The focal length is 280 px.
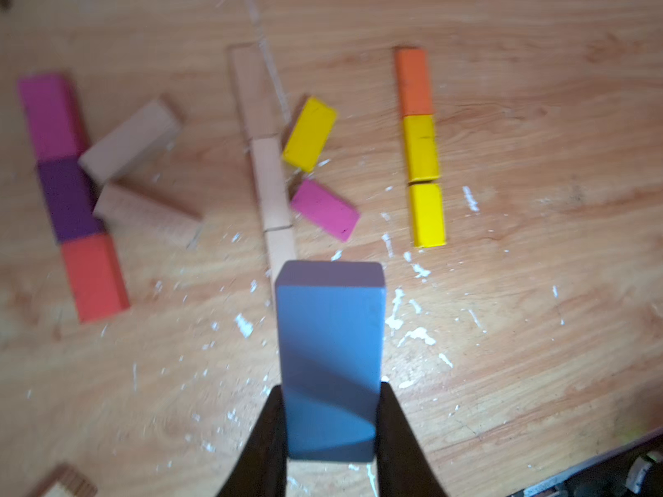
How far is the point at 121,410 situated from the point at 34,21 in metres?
0.304

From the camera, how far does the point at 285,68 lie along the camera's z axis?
258 millimetres

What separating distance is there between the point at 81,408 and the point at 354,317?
0.911 feet

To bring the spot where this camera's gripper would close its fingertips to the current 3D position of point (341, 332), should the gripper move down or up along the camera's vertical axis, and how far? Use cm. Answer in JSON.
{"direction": "up", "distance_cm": 2.6}

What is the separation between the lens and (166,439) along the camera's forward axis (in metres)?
0.239

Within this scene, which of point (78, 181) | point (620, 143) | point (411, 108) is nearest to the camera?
point (78, 181)

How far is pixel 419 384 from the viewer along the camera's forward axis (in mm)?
281

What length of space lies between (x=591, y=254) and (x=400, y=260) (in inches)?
9.29

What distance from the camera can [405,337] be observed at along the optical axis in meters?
0.278

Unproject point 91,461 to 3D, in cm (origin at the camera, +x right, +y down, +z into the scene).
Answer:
(-19.3, 15.9, 22.9)

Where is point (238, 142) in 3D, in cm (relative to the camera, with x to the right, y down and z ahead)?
(-8.4, -9.0, 25.0)

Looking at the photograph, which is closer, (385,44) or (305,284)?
(305,284)

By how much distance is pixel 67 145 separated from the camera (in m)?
0.215

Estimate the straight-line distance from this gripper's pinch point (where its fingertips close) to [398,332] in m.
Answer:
0.194

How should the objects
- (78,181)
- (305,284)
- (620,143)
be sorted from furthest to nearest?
1. (620,143)
2. (78,181)
3. (305,284)

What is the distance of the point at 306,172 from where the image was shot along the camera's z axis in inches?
10.08

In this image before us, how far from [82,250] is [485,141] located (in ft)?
1.253

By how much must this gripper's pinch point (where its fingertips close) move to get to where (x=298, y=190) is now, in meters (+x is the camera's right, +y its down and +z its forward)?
(-0.030, -0.096, 0.149)

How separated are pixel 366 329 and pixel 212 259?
205 millimetres

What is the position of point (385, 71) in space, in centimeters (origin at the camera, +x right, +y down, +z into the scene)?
(5.5, -16.7, 27.6)

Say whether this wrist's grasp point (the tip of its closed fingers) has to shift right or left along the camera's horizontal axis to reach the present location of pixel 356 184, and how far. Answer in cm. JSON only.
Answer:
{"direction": "right", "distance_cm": 2.3}

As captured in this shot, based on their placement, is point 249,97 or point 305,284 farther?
point 249,97

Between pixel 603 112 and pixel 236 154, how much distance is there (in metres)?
0.422

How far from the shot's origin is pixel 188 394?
0.795 feet

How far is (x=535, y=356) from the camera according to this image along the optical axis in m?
0.306

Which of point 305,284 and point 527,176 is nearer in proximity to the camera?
point 305,284

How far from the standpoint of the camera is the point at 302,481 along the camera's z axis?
26.0cm
